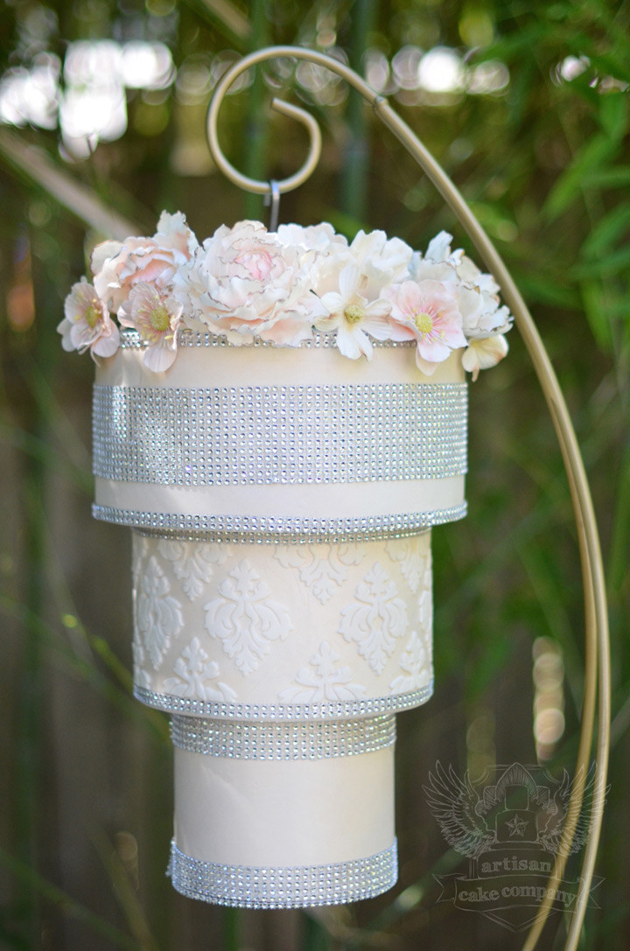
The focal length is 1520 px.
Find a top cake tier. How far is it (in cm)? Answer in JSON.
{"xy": [283, 380], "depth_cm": 100.7}
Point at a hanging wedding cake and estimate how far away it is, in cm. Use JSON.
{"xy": [283, 526], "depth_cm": 101.0}
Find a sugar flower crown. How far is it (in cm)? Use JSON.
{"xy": [285, 295], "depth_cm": 98.1}
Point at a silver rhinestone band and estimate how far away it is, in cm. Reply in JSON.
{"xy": [278, 525], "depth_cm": 101.0}
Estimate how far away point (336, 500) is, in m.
1.019
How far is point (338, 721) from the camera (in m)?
1.081
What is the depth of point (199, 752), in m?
1.096
